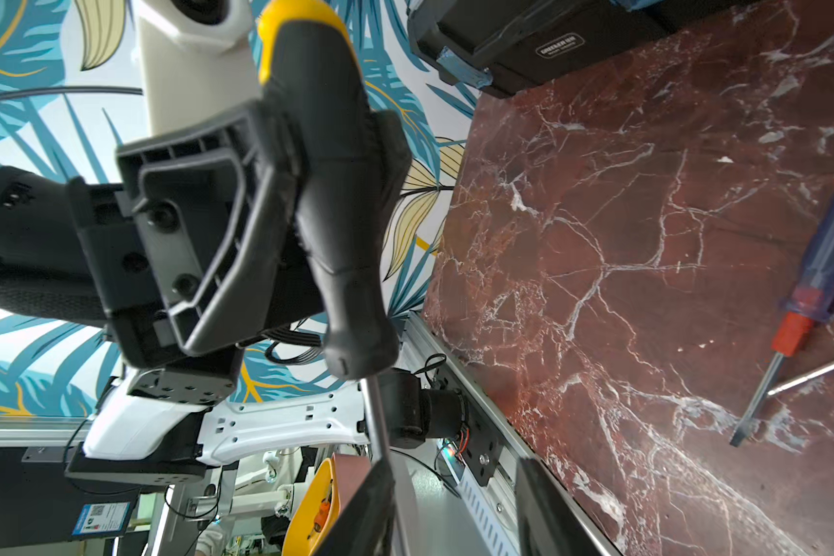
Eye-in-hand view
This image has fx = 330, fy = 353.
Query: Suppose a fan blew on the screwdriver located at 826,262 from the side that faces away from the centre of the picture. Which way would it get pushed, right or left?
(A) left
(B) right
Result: A
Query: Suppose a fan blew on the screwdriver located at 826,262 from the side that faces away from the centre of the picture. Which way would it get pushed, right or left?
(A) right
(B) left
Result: B
